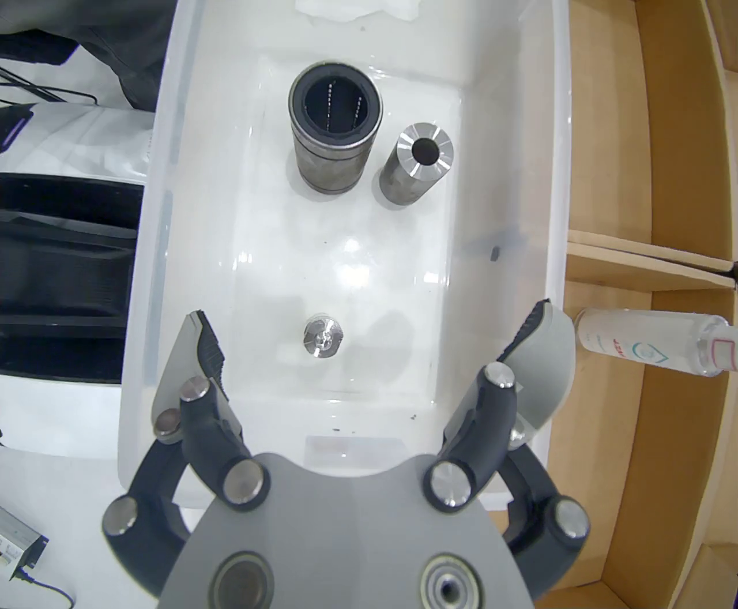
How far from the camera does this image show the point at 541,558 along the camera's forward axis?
5.7cm

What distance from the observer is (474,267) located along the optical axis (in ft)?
0.664

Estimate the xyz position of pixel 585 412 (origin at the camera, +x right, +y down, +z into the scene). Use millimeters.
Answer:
(213, 113, 247)

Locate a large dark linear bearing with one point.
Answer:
[334, 135]

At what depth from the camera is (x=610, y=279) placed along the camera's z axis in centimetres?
22.3

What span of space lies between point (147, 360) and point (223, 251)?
4.35 inches

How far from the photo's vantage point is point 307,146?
154mm

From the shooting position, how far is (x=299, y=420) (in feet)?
0.702

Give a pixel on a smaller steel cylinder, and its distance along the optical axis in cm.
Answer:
[415, 164], 17.3 cm

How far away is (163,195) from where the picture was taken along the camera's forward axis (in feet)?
0.364

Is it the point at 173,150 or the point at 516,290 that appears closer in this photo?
the point at 173,150

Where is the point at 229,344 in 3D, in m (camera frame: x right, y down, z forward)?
(-0.101, 0.039, 0.209)

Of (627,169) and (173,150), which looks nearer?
(173,150)

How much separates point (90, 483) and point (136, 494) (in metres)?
0.580

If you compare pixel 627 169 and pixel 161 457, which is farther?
pixel 627 169

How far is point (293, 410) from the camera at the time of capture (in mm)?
215

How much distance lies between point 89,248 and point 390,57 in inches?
22.37

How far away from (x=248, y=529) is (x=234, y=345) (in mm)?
177

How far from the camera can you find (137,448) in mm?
108
